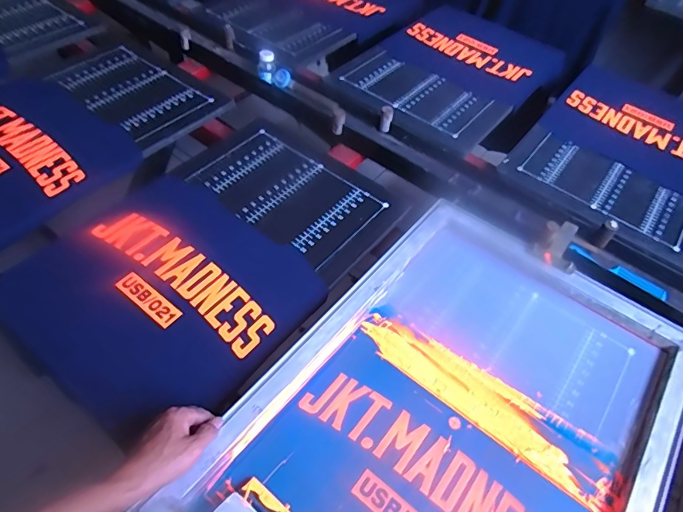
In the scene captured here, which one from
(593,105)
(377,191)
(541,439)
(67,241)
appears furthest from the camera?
(593,105)

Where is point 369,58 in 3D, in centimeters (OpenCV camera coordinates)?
(7.0, -49.7, 113.3)

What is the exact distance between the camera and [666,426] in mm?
580

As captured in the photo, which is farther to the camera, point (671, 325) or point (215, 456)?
point (671, 325)

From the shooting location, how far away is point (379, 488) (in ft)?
1.755

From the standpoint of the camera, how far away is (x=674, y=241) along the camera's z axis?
0.810 m

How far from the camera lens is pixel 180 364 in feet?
2.098

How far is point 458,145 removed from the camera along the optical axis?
95.6 centimetres

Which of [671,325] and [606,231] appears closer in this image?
[671,325]

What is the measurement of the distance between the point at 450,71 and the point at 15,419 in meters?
1.551

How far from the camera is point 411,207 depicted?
32.93 inches

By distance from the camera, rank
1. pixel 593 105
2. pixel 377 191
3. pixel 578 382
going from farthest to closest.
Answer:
pixel 593 105
pixel 377 191
pixel 578 382

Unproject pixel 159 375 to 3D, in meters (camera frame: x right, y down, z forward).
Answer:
(-0.252, 0.166, 0.633)

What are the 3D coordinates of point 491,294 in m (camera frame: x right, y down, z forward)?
(0.240, 0.062, 0.714)

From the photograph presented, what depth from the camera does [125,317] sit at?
0.667m

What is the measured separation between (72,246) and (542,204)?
2.693 ft

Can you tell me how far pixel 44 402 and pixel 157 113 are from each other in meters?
0.983

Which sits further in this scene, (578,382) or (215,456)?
(578,382)

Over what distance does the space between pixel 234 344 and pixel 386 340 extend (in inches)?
8.65

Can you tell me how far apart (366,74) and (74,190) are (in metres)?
0.678

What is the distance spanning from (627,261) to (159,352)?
0.793 meters

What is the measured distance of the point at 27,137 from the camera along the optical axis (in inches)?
34.60

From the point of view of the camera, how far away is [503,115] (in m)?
1.032
